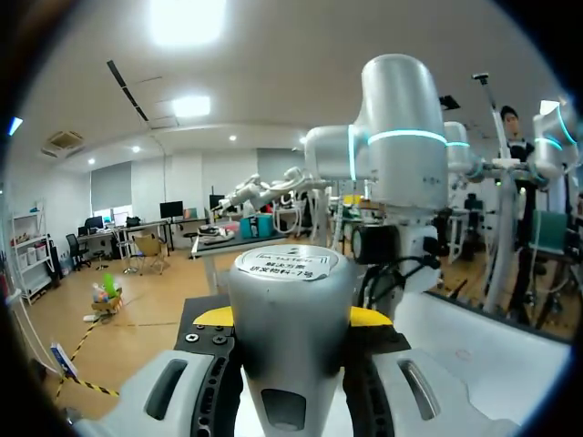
I want to know how far pixel (143, 129) is from the probe at (289, 291). A rough figure will do. Tell me briefly.
Answer:
About 13 ft apart.
How much is the distance from pixel (200, 99) to pixel (254, 139)? A rough figure will do. Answer in a sentence.
Answer:
They're about 7 ft apart.
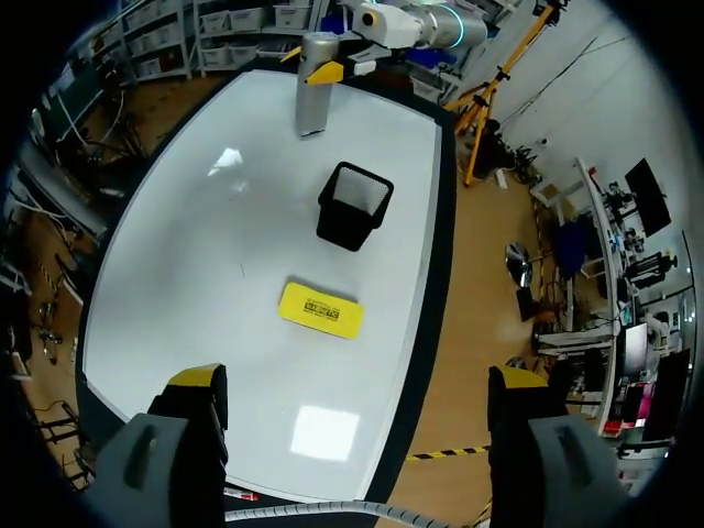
How much is the distance from the probe at (314, 98) to pixel (404, 309)? A rough figure will do. Answer in a sentence.
Answer:
They're about 1 ft apart.
